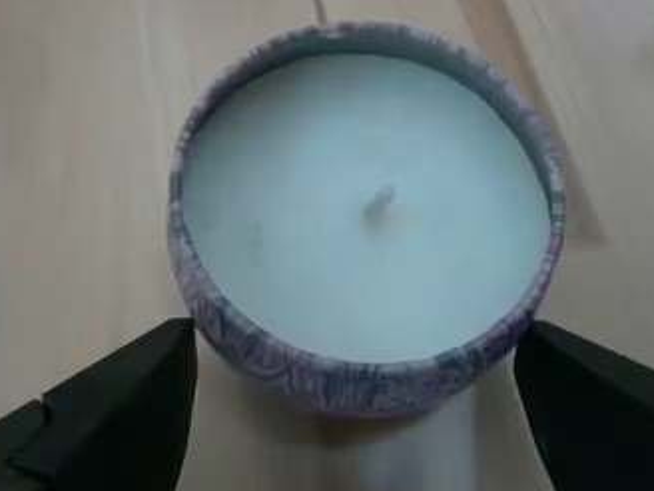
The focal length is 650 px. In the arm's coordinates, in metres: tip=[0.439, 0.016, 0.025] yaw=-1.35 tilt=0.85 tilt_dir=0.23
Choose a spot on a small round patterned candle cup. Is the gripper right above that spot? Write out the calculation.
Small round patterned candle cup: at (367, 214)
Where the gripper would land: (360, 346)
Gap right in the image: about 0.000 m
Gap up in the image: about 0.014 m
Image right, in the arm's axes = (cos(yaw), sin(yaw)) = (cos(-1.35), sin(-1.35)) = (0.219, -0.976)
Image up, in the arm's axes = (-sin(yaw), cos(yaw)) = (0.976, 0.219)
Move = gap right * image right + gap up * image up = 0.000 * (0.219, -0.976) + 0.014 * (0.976, 0.219) = (0.014, 0.003) m
New position = tip + move = (0.439, 0.016) + (0.014, 0.003) = (0.453, 0.019) m
Length of the move = sqrt(0.014^2 + 0.003^2) = 0.014 m
Lined up (within 0.02 m)? 0.014 < 0.02, so yes
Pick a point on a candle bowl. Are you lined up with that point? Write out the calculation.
Candle bowl: at (385, 386)
Where the gripper would land: (360, 346)
Gap right in the image: about 0.001 m
Gap up in the image: about -0.012 m
Image right, in the arm's axes = (cos(yaw), sin(yaw)) = (cos(-1.35), sin(-1.35)) = (0.219, -0.976)
Image up, in the arm's axes = (-sin(yaw), cos(yaw)) = (0.976, 0.219)
Move = gap right * image right + gap up * image up = 0.001 * (0.219, -0.976) + (-0.012) * (0.976, 0.219) = (-0.011, -0.004) m
New position = tip + move = (0.439, 0.016) + (-0.011, -0.004) = (0.428, 0.012) m
Length of the move = sqrt((-0.011)^2 + (-0.004)^2) = 0.012 m
Lined up (within 0.02 m)? 0.012 < 0.02, so yes
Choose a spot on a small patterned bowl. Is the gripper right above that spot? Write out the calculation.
Small patterned bowl: at (345, 388)
Where the gripper would land: (360, 346)
Gap right in the image: about -0.004 m
Gap up in the image: about -0.012 m
Image right, in the arm's axes = (cos(yaw), sin(yaw)) = (cos(-1.35), sin(-1.35)) = (0.219, -0.976)
Image up, in the arm's axes = (-sin(yaw), cos(yaw)) = (0.976, 0.219)
Move = gap right * image right + gap up * image up = -0.004 * (0.219, -0.976) + (-0.012) * (0.976, 0.219) = (-0.013, 0.001) m
New position = tip + move = (0.439, 0.016) + (-0.013, 0.001) = (0.426, 0.017) m
Length of the move = sqrt((-0.013)^2 + 0.001^2) = 0.013 m
Lined up (within 0.02 m)? 0.013 < 0.02, so yes
